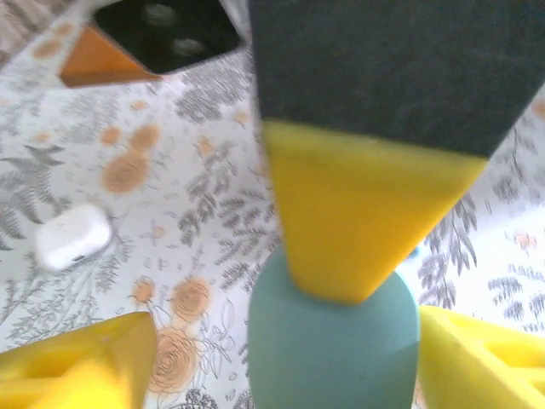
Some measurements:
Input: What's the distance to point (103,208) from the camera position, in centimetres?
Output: 29.1
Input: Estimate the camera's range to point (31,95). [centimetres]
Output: 38.8
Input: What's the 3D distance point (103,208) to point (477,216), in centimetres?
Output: 30.4
